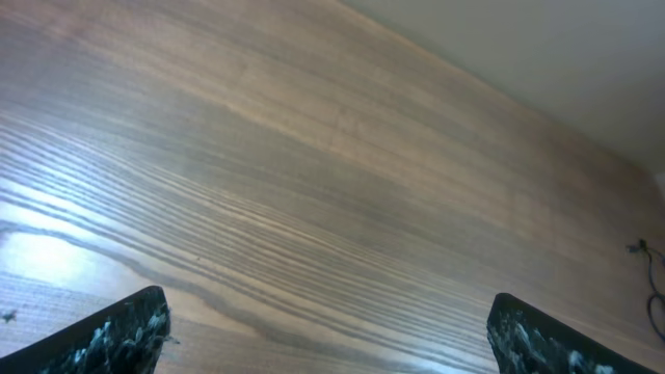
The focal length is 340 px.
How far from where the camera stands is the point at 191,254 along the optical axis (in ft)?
1.220

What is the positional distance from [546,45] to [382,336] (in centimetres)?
69.1

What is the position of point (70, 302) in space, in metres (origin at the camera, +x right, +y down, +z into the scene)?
(-0.246, 0.107, 0.311)

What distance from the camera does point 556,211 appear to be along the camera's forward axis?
0.683 m

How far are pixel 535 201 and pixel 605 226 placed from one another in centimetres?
21.0

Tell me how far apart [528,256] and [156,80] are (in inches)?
25.74

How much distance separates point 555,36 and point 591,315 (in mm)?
548

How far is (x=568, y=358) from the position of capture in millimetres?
66

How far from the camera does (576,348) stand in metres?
0.065

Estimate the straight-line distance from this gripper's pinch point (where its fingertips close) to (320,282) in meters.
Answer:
0.334

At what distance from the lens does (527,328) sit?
7.9cm

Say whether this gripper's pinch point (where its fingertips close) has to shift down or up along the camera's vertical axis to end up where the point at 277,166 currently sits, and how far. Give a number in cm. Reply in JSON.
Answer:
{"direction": "up", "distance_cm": 6.3}

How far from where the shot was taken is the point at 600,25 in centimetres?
65.9

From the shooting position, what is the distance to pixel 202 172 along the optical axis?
41.7 centimetres

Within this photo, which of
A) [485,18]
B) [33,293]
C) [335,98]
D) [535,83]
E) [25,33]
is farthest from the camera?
[535,83]

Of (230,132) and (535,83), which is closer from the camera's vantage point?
(230,132)

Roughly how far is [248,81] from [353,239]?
0.283 meters

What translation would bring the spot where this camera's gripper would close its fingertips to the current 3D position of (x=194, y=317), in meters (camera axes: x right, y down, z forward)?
(-0.143, 0.100, 0.252)

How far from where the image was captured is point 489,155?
675mm

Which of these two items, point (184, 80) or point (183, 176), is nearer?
point (183, 176)

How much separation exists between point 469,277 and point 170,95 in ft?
1.653

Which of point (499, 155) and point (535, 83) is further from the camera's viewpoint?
point (535, 83)

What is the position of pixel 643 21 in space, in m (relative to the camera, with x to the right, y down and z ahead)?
(0.593, -0.319, 0.640)

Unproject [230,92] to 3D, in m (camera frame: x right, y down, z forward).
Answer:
(-0.150, -0.138, 0.487)

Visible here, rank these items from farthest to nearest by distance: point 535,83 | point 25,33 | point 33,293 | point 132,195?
1. point 535,83
2. point 25,33
3. point 132,195
4. point 33,293

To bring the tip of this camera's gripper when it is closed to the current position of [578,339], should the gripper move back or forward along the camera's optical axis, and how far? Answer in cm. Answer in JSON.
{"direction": "back", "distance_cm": 2.8}

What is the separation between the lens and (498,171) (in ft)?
2.172
